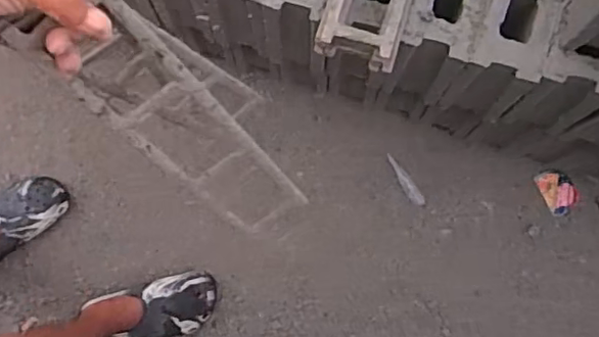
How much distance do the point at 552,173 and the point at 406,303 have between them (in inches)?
15.92

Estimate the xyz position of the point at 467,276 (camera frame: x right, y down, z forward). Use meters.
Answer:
(0.337, 0.216, 1.191)

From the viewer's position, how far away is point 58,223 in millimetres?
1220

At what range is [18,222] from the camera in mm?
1152

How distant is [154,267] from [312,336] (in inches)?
13.52

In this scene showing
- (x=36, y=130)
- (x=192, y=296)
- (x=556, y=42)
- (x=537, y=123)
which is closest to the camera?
(x=556, y=42)

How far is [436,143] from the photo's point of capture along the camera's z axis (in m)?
1.213

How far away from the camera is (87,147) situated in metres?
1.240

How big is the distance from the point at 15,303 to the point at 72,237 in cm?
16.5

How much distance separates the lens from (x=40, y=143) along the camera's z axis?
4.088 feet

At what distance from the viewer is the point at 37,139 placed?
49.16 inches

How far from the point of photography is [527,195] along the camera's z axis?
1.223 m

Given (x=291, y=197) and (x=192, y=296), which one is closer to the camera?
(x=291, y=197)

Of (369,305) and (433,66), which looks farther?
(369,305)

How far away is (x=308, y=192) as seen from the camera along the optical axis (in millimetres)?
1237

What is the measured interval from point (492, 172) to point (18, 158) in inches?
38.66

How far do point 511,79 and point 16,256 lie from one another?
999mm

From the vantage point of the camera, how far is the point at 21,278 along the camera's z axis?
119.7cm

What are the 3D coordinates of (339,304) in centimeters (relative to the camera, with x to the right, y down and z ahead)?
(7.9, 26.8, 116.8)

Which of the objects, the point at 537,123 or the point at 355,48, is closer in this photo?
the point at 355,48

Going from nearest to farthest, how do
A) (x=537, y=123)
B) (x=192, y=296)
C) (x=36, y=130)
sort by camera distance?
(x=537, y=123)
(x=192, y=296)
(x=36, y=130)

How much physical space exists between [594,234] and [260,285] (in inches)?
26.75

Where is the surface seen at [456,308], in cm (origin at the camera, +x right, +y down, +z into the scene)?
(31.0, 27.8, 117.4)
